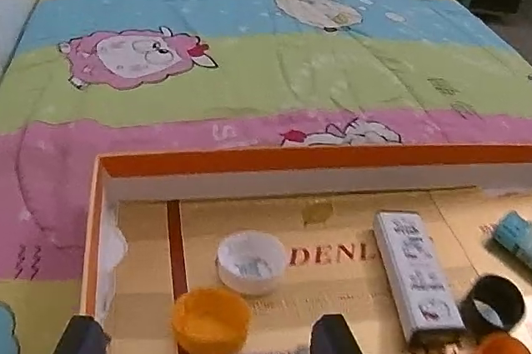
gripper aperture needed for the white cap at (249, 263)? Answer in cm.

3.2 cm

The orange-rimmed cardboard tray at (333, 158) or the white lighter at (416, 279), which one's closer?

the white lighter

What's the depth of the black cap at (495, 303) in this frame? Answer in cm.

20.5 cm

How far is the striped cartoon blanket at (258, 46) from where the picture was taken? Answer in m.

0.413 m

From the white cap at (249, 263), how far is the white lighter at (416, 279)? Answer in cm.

7.5 cm

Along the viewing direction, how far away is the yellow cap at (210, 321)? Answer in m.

0.200 m

